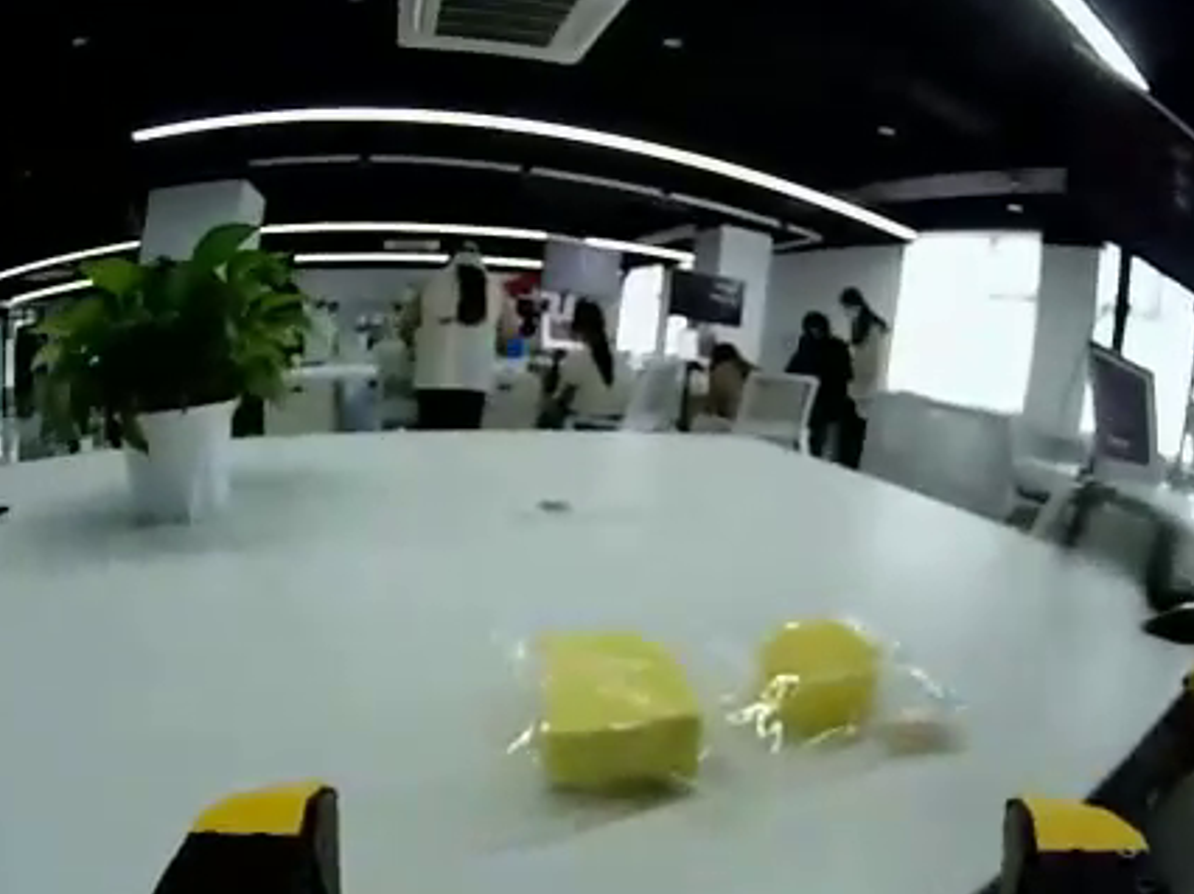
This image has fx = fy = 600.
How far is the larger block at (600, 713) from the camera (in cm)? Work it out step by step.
True span ≈ 7.1 cm
Opposite edges: (542, 713), (702, 713)
Span in pixels = 702 - 542 = 160 px
Distance = focal length · true span / span in pixels = 600 · 7.1 / 160 = 26.6 cm
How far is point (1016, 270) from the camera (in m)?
4.228
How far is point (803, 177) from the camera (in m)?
4.315
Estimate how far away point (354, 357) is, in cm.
467.6
